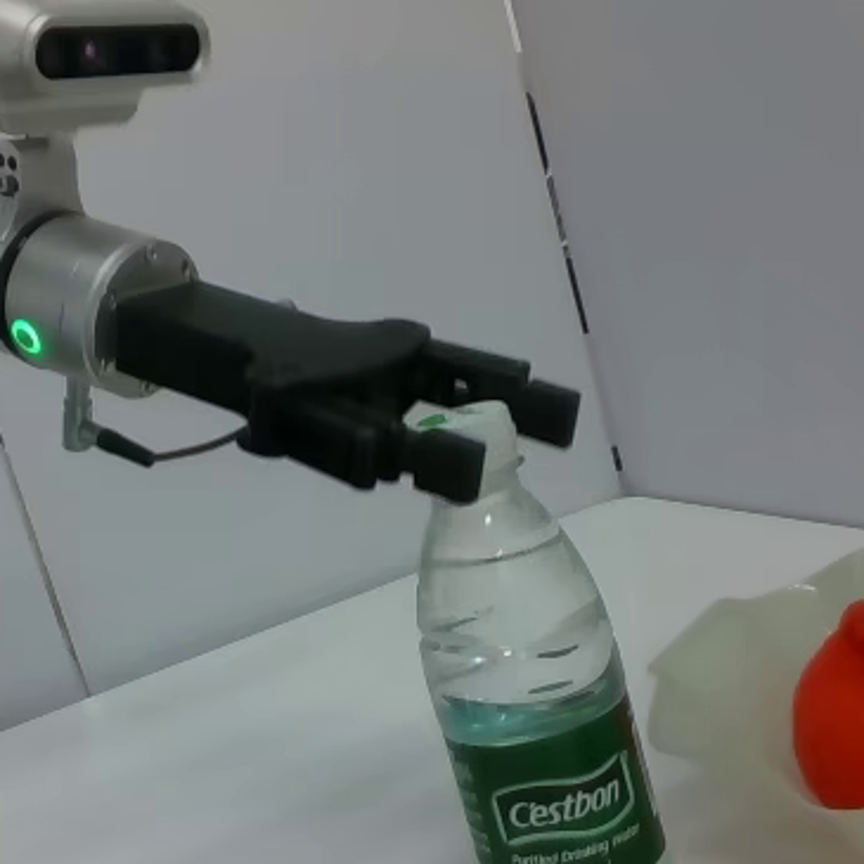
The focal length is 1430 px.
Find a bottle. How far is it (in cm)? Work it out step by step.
Pixel: (521, 652)
Endpoints: (439, 717), (622, 668)
Span in the image = sqrt((622 - 439)^2 + (717 - 668)^2) = 189 px
True span ≈ 5.9 cm
Distance = focal length * true span / span in the image = 1430 * 5.9 / 189 = 44.6 cm
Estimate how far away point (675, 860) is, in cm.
51.1
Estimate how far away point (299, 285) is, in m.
0.953
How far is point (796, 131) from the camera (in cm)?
75.5
